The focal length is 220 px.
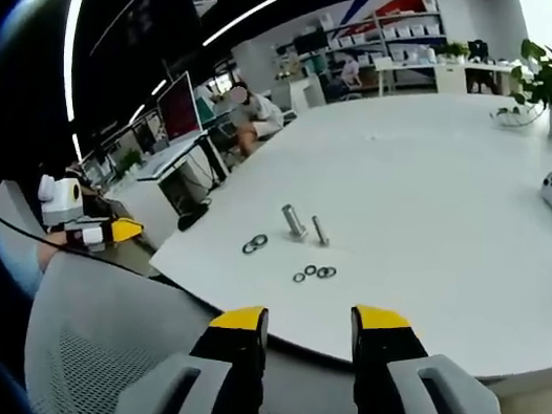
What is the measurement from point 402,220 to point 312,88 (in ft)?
13.761

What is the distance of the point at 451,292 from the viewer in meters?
0.194

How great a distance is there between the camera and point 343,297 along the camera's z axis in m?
0.268

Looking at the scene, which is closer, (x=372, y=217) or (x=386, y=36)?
(x=372, y=217)

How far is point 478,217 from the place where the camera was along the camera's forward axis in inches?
9.71

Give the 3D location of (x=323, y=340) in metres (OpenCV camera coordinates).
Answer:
(0.055, 0.163, 0.231)

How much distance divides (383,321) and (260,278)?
0.980ft

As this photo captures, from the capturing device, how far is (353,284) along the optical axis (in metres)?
0.277

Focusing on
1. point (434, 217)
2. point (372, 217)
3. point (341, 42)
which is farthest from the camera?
point (341, 42)

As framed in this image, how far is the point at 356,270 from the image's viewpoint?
0.958 ft

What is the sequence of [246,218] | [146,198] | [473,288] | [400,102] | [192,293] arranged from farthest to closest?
1. [146,198]
2. [400,102]
3. [246,218]
4. [192,293]
5. [473,288]

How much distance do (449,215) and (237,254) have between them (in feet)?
1.310

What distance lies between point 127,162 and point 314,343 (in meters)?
4.685

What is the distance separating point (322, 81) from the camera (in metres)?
3.852

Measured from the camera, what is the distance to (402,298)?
226mm

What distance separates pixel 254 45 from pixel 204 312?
5.956 meters

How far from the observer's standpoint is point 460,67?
1596 millimetres

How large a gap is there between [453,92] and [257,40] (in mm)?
4649

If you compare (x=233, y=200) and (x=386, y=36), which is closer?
(x=233, y=200)

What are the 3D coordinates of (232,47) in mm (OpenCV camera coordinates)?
(-1193, -4011, 4473)

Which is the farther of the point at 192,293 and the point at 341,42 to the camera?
the point at 341,42

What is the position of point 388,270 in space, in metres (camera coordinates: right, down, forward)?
(0.153, 0.088, 0.267)

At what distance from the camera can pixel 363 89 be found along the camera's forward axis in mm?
4112
